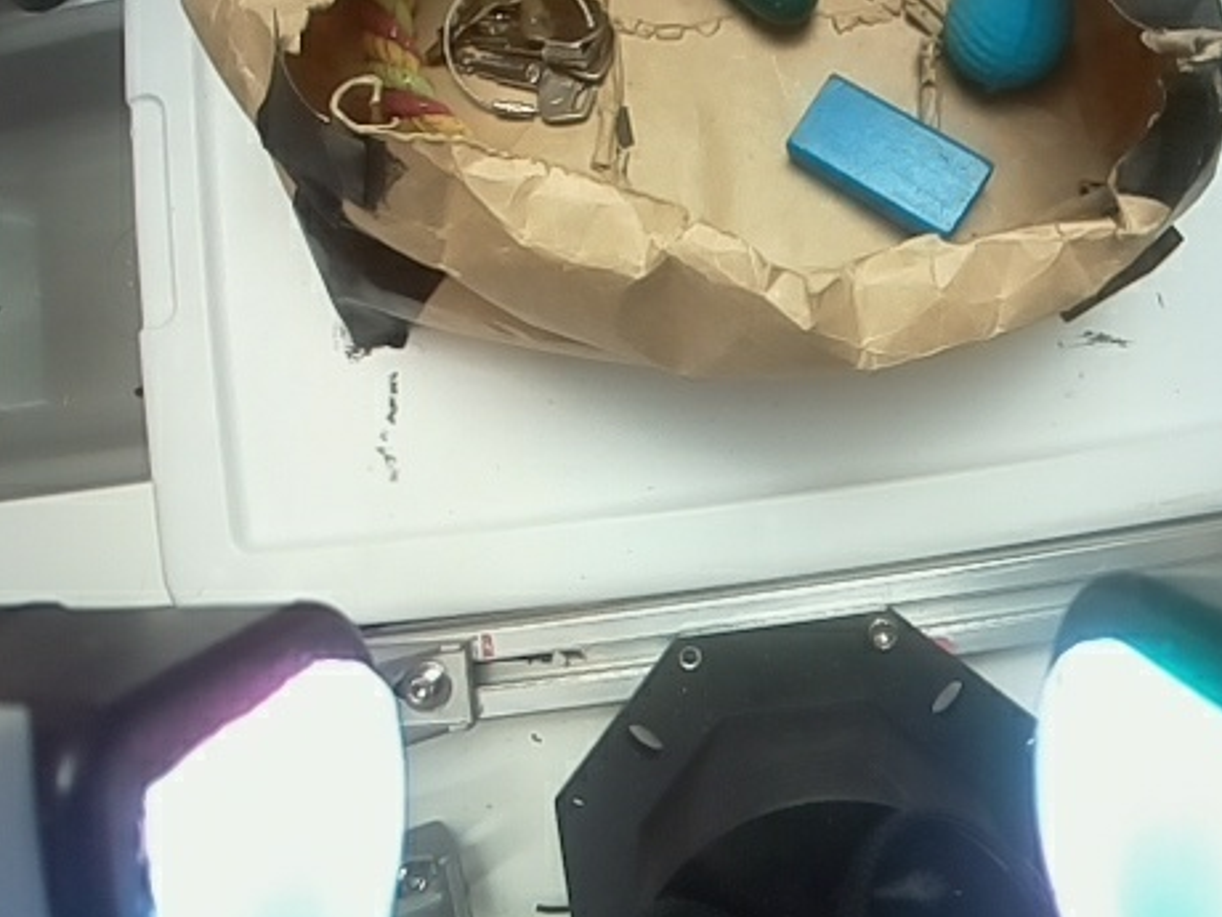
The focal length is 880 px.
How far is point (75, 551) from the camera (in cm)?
28.4
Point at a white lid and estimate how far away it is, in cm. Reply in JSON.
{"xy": [684, 469], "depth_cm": 28.3}
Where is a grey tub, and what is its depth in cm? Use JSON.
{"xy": [17, 312], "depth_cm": 29.2}
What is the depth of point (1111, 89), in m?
0.260
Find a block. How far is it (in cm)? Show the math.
Location: (888, 155)
Edge pixels: (805, 114), (971, 209)
Size in the image = sqrt((971 - 805)^2 + (209 - 114)^2) = 191 px
Physical size ≈ 6.0 cm
Distance = focal length * physical size / size in the image = 880 * 6.0 / 191 = 27.6 cm
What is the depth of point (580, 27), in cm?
29.4
